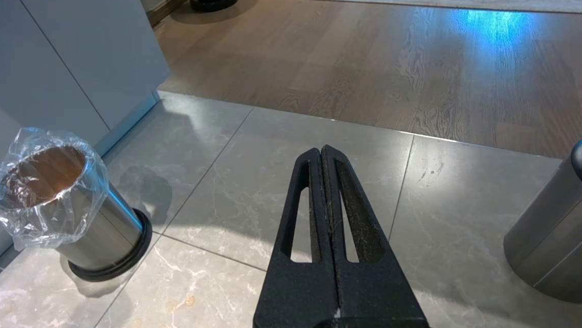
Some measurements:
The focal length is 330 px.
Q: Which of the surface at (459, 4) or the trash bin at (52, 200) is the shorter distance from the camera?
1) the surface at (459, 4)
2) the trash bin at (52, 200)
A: 2
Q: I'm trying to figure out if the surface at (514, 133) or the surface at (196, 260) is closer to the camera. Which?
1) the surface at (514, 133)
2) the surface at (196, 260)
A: 2
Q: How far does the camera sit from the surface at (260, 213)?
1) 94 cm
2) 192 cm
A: 1
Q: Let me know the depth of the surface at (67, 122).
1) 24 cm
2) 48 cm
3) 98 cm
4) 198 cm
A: 3
